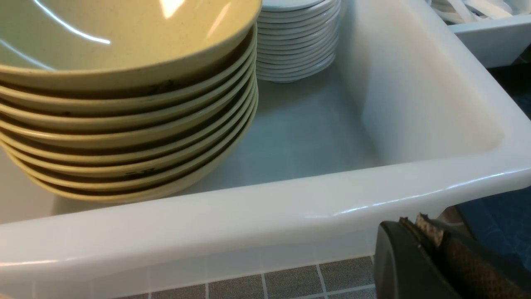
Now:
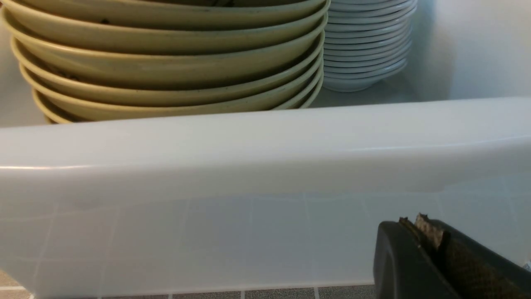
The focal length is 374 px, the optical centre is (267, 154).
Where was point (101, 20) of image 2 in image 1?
[64, 112]
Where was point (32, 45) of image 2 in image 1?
[5, 127]
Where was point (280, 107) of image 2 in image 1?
[220, 144]
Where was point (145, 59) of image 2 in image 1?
[105, 137]
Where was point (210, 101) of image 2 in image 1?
[162, 154]
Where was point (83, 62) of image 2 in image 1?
[52, 141]
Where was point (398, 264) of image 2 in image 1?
on the gripper
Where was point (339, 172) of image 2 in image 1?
[255, 239]
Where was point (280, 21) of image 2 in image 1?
[212, 87]
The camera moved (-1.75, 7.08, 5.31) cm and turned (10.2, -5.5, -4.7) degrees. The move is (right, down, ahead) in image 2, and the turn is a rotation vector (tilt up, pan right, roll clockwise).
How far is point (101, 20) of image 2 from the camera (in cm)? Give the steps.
Same point in image 1: (64, 112)
Lens distortion: small
With the camera's turn undone = (64, 112) rotated by (-10.2, 5.5, 4.7) degrees = (111, 165)
Parallax in y = 165 - 20 = 145 px
Pixels from centre = 165 - 154 = 11 px
Depth = (focal length · move down - pixels from centre · move ahead) / parallax = (374 · 7.08 - 11 · 5.31) / 145 = (2647.92 - 58.41) / 145 = 2589.51 / 145 = 17.9 cm
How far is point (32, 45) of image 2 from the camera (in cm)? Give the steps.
Same point in image 1: (5, 127)
Lens distortion: small
With the camera's turn undone = (5, 127) rotated by (-10.2, 5.5, 4.7) degrees = (56, 175)
Parallax in y = 175 - 45 = 130 px
Pixels from centre = 175 - 154 = 21 px
Depth = (focal length · move down - pixels from centre · move ahead) / parallax = (374 · 7.08 - 21 · 5.31) / 130 = (2647.92 - 111.51) / 130 = 2536.41 / 130 = 19.5 cm
